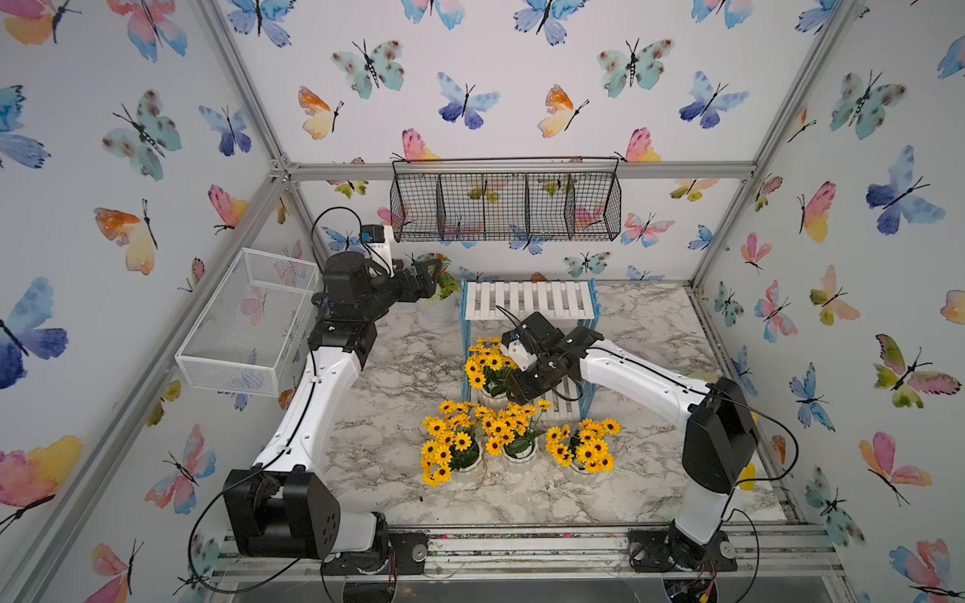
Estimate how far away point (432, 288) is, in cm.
69.0
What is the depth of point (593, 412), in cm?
94.9
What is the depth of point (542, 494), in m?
0.83
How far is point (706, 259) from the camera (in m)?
1.18
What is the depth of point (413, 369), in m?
1.03
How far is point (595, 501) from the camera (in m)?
0.82
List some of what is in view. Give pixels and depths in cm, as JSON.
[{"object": "aluminium base rail", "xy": [533, 550], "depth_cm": 76.6}]
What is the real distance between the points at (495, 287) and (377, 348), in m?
0.44
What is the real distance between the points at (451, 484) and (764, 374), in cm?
85.8
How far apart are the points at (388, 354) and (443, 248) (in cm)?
36.3
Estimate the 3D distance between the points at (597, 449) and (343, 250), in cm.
93.0
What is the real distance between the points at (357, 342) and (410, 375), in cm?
48.6
